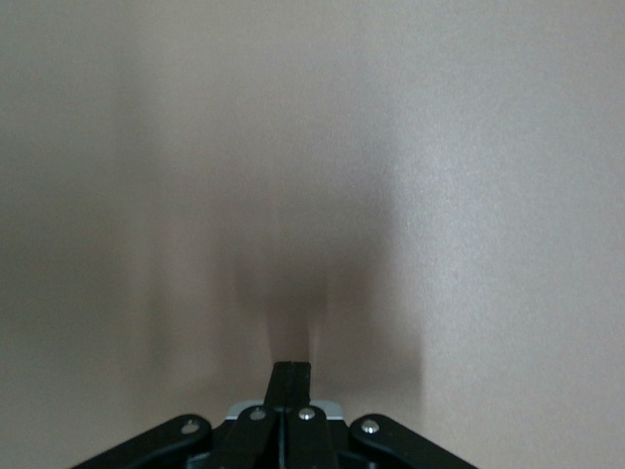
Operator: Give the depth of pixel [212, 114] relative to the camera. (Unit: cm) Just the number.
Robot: 14.5
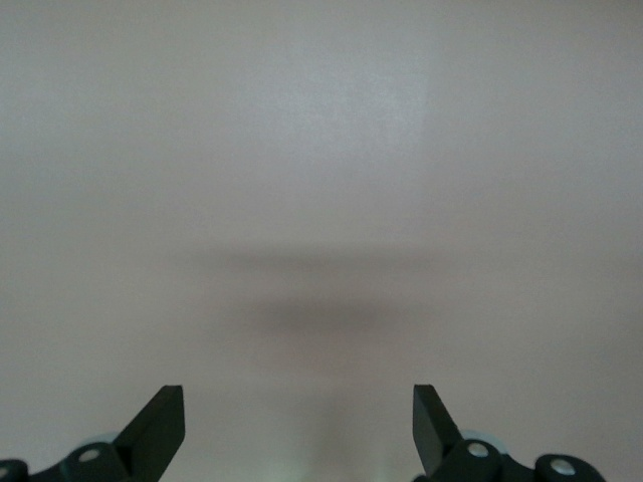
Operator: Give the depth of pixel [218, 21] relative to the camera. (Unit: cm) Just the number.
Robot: 51.6
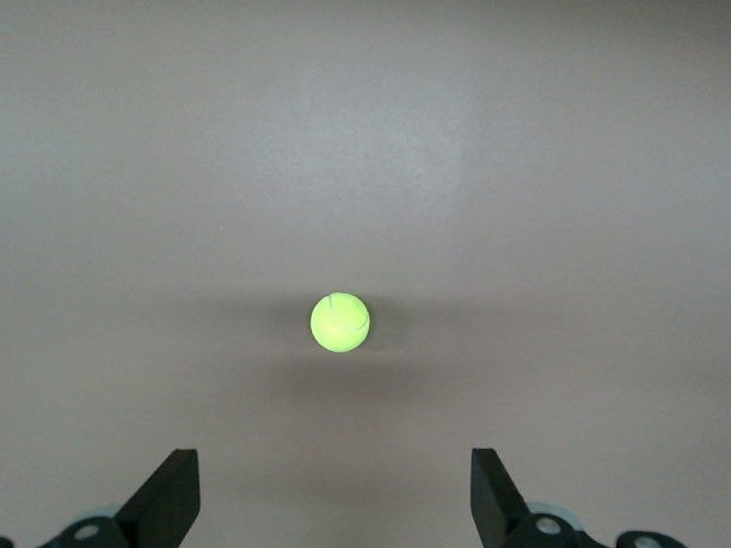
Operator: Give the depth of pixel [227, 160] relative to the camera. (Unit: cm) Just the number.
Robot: 52.0
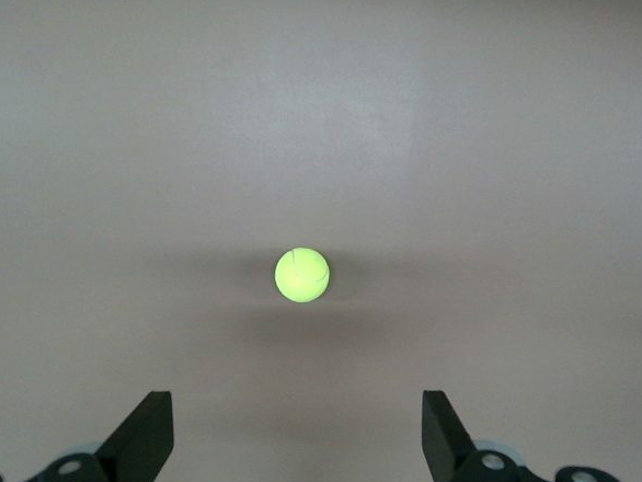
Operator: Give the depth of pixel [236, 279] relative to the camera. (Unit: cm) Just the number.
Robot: 55.2
